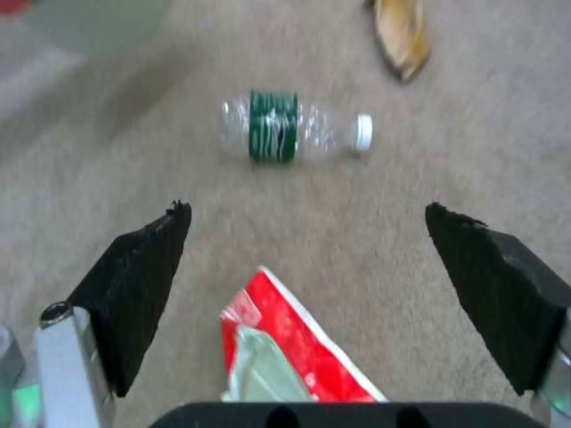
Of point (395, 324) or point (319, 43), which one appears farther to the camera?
point (319, 43)

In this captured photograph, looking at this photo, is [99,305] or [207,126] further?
[207,126]

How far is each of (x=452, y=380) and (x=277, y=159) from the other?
248 mm

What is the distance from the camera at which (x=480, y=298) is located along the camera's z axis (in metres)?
0.09

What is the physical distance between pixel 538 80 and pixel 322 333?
0.49 meters

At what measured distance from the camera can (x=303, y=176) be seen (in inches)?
14.40

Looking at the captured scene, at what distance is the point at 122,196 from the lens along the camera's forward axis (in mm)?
347

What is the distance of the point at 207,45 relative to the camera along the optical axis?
491 mm

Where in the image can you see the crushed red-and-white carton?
[292, 351]

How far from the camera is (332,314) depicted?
0.944 feet

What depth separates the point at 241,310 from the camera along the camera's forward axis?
0.25 meters

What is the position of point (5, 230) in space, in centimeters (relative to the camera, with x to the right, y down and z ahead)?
(-31.7, 1.3, 32.4)

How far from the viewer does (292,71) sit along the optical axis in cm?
46.1

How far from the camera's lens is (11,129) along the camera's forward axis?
1.292 feet

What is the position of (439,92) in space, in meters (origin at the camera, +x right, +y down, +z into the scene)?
(0.236, -0.142, 0.445)

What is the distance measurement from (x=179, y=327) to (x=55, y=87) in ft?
1.22

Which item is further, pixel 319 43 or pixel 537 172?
pixel 319 43

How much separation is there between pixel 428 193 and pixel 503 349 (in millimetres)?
297
